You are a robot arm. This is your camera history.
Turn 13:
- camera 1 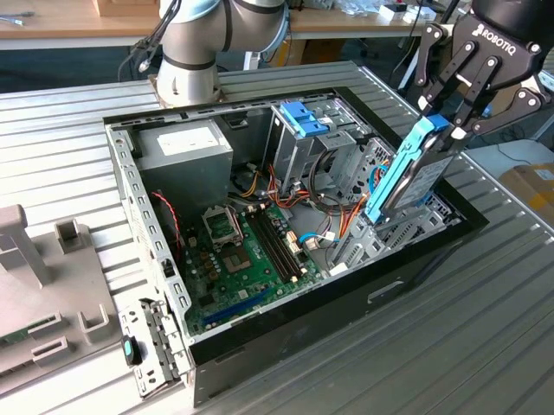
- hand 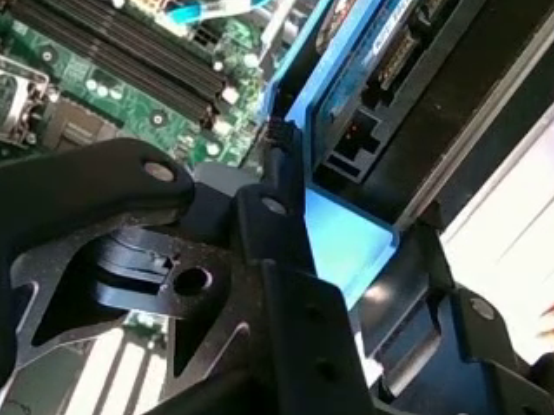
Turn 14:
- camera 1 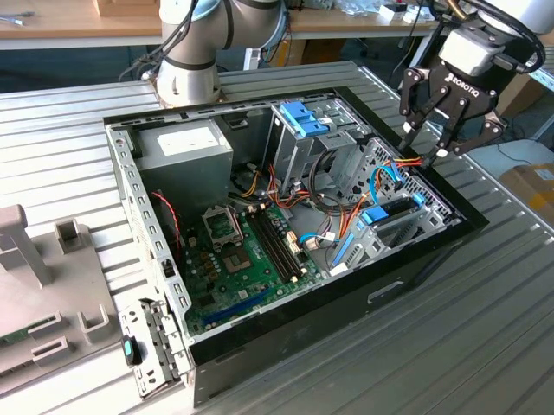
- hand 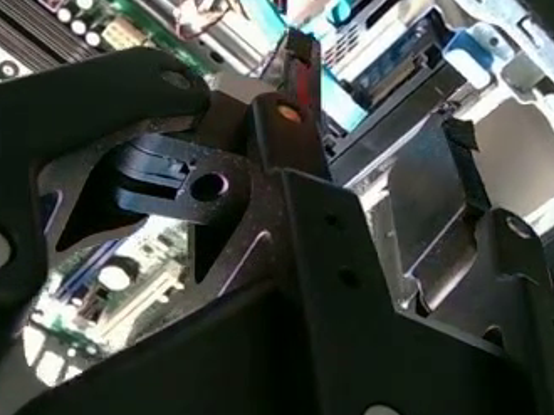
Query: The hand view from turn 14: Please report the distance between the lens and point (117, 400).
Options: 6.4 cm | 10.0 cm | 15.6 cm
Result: 6.4 cm
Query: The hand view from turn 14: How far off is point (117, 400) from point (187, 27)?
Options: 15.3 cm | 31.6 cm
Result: 31.6 cm
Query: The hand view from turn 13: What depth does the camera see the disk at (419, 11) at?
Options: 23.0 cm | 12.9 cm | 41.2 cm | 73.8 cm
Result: 12.9 cm
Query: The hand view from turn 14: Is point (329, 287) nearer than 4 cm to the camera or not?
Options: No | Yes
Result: No
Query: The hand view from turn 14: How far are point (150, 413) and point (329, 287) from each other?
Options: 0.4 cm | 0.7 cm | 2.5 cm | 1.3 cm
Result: 2.5 cm
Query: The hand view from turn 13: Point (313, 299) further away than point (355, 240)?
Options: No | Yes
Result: No
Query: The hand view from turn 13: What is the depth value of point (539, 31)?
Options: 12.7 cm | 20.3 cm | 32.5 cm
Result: 12.7 cm
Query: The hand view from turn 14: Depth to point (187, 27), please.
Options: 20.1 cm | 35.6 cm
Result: 35.6 cm
